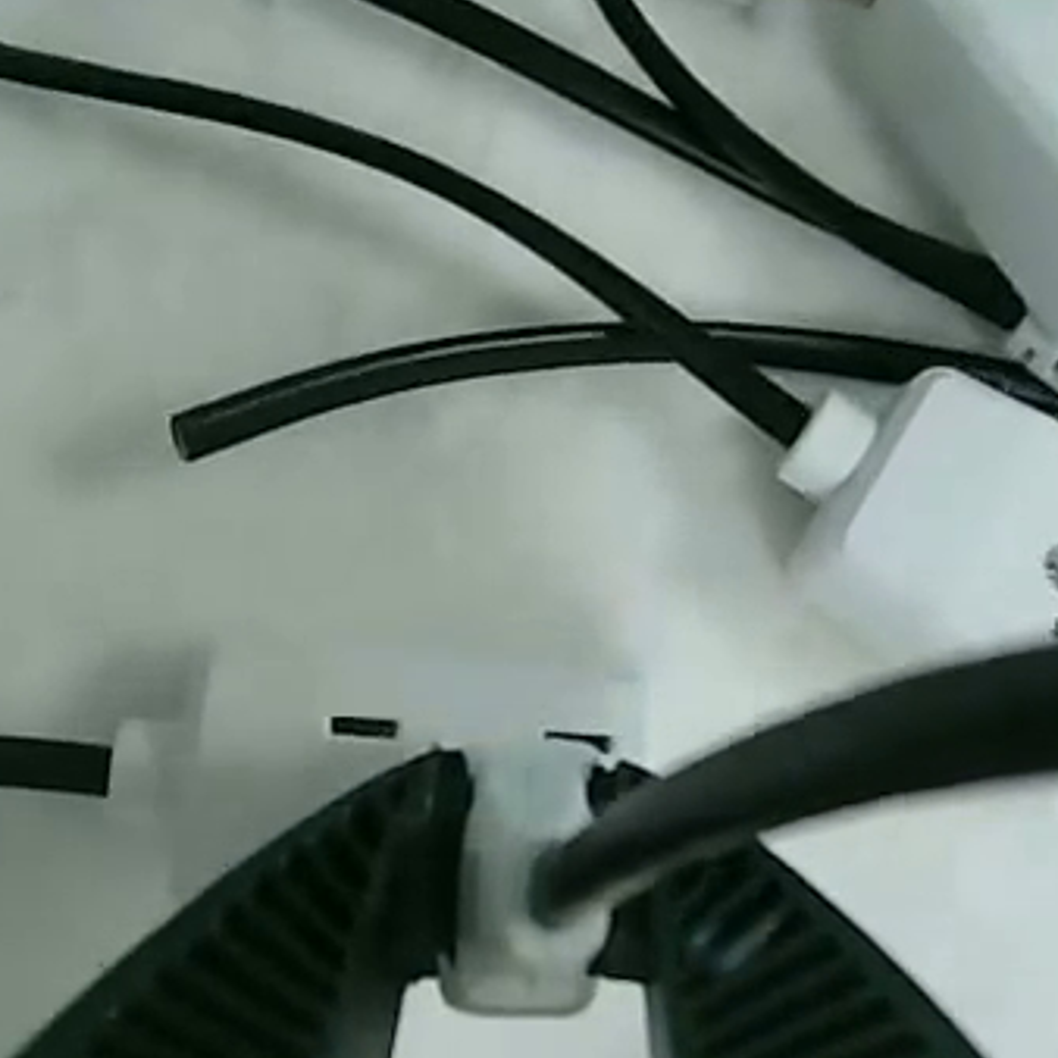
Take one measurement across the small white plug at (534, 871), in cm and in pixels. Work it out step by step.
Physical size ≈ 2.4 cm
Edge pixels: (517, 1016), (550, 739)
Size in the image = √((550 - 517)² + (1016 - 739)²) = 279 px
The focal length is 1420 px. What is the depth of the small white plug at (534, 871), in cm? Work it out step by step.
Depth = focal length · physical size / size in the image = 1420 · 2.4 / 279 = 12.2 cm
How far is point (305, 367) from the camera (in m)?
0.163
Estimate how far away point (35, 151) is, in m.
0.162
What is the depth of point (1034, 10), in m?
0.152
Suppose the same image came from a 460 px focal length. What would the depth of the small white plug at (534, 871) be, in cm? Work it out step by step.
Depth = focal length · physical size / size in the image = 460 · 2.4 / 279 = 4.0 cm
